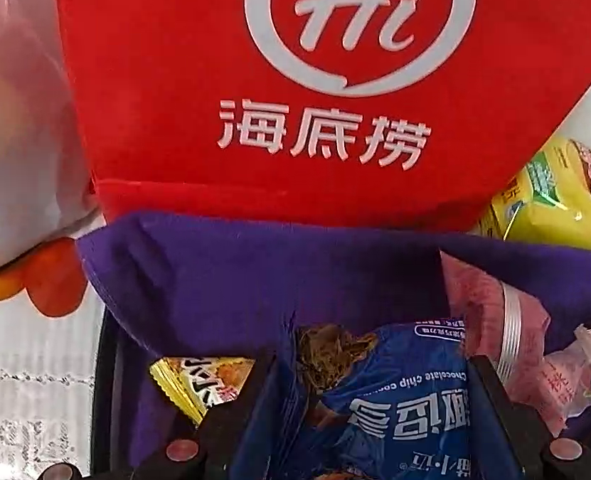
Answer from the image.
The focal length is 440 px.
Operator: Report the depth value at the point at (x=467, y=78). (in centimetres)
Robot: 16.5
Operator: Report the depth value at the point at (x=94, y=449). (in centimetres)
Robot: 14.8
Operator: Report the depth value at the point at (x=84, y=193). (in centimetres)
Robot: 24.4
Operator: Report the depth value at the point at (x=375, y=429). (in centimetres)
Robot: 10.0
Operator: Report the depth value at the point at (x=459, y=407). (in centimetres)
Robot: 9.8
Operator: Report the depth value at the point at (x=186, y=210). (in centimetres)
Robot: 22.4
